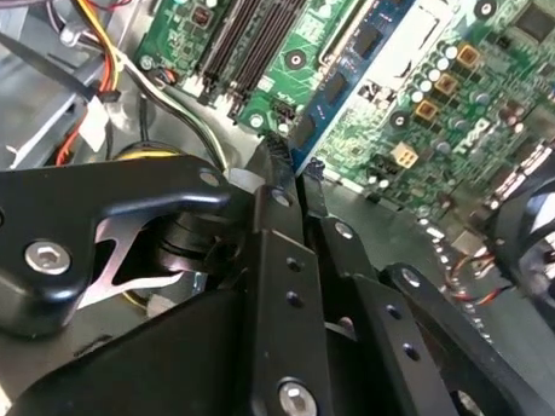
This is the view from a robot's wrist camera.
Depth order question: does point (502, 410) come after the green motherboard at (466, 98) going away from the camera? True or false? false
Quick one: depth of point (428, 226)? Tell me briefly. The camera sees point (428, 226) at a depth of 34.1 centimetres.
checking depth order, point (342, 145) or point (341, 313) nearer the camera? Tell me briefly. Weighing point (342, 145) against point (341, 313) for camera distance, the nearer is point (341, 313).
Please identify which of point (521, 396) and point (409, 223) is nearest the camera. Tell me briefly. Comparing point (521, 396) with point (409, 223), the nearer to the camera is point (521, 396).
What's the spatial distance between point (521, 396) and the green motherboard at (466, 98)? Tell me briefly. Taking depth into account, point (521, 396) and the green motherboard at (466, 98) are 23.2 centimetres apart.
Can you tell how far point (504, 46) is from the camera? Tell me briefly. Measured from the camera, point (504, 46) is 27.0 centimetres away.
